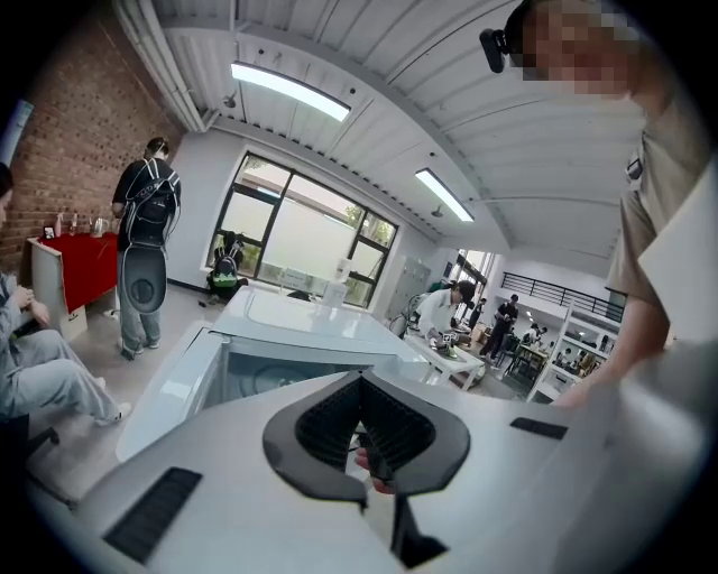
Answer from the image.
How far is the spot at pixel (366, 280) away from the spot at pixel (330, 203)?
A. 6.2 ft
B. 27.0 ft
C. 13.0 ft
A
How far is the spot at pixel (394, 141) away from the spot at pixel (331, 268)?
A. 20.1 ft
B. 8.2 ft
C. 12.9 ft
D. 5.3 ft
B
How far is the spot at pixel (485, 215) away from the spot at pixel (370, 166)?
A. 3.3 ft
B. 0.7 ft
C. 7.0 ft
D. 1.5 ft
C
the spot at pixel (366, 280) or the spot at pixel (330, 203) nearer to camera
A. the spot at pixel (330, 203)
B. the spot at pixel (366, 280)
A
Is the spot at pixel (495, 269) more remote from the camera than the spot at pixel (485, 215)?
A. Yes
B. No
A
